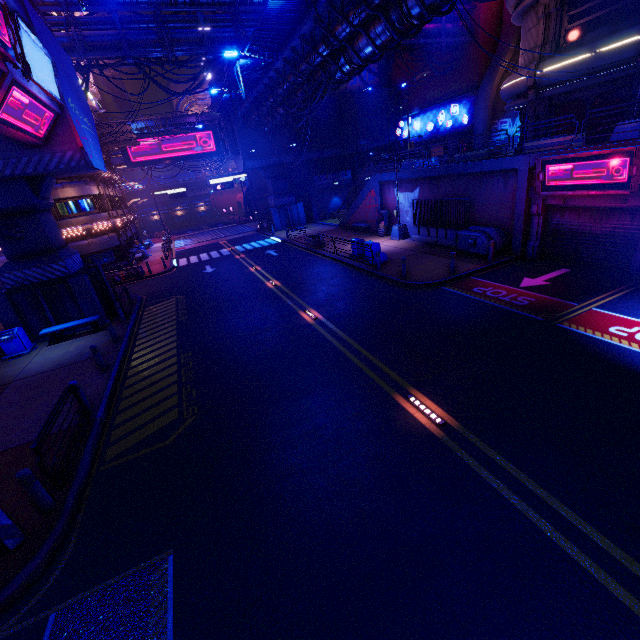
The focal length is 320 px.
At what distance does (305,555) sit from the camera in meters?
5.22

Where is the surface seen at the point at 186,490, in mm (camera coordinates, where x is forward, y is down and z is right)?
(6754, 3599, -2818)

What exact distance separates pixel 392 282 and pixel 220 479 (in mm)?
12357

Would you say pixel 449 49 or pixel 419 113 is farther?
pixel 419 113

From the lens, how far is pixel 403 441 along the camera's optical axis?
7008mm

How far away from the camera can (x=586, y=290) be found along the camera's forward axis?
39.7ft

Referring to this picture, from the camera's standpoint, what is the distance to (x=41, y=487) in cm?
646

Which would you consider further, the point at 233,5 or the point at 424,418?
the point at 233,5

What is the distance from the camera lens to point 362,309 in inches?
546

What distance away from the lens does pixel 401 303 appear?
45.2 ft

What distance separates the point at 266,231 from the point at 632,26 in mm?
33157

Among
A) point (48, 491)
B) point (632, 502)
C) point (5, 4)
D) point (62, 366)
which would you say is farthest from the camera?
point (62, 366)

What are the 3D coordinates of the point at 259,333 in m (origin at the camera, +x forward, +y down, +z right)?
(13.34, 0.56, -2.52)

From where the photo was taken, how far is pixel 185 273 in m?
26.4

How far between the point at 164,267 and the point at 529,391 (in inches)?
1139

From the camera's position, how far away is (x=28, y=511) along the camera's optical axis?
668 cm

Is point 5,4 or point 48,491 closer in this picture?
point 48,491

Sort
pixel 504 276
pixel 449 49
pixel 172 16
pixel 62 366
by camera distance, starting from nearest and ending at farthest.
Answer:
1. pixel 62 366
2. pixel 504 276
3. pixel 172 16
4. pixel 449 49

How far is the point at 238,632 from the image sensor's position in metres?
4.45

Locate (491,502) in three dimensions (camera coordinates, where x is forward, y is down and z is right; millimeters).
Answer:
(5508, 3141, 2952)

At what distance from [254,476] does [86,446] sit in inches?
192

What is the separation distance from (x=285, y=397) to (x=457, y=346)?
5563 millimetres

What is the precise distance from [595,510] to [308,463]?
196 inches
